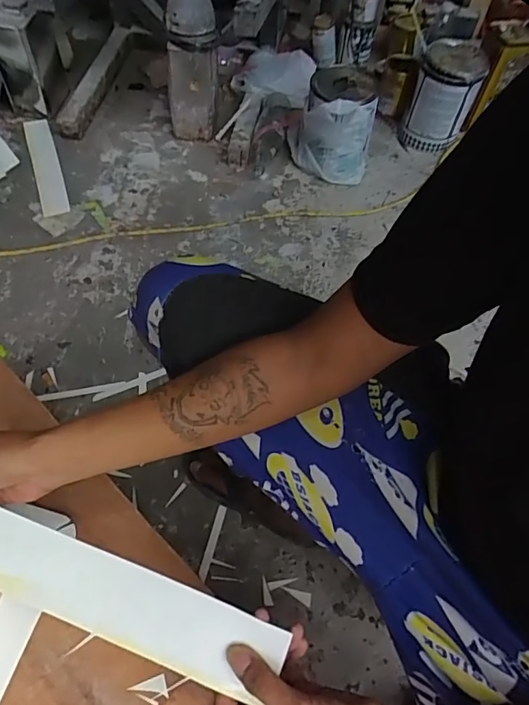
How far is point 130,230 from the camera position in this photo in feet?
3.633

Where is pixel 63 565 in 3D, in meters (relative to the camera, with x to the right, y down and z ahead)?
(-0.169, 0.179, 0.397)

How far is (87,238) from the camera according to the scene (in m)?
1.083

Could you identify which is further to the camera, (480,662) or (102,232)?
(102,232)

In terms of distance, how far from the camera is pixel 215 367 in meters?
0.414

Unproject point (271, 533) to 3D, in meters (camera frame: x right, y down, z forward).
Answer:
(0.012, 0.300, 0.780)

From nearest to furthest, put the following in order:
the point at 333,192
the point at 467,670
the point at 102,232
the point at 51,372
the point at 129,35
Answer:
the point at 467,670 < the point at 51,372 < the point at 102,232 < the point at 333,192 < the point at 129,35

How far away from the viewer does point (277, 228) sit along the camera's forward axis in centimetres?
113.7

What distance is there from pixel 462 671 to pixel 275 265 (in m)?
0.845

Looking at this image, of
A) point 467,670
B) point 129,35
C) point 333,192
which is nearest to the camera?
point 467,670

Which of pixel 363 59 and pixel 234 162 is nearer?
pixel 234 162

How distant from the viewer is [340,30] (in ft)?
4.545

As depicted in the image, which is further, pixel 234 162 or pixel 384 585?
pixel 234 162

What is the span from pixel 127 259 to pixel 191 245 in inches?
5.84

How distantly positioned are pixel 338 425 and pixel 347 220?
2.679 ft

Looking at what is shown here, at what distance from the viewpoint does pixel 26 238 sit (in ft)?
3.567

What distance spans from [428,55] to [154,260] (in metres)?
0.856

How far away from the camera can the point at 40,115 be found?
51.32 inches

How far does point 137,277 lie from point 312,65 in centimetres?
83.4

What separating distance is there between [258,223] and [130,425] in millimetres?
832

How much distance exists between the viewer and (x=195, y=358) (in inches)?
17.35

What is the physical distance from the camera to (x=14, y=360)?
916 millimetres

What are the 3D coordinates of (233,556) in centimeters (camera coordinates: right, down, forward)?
(-5.0, 33.1, 76.6)
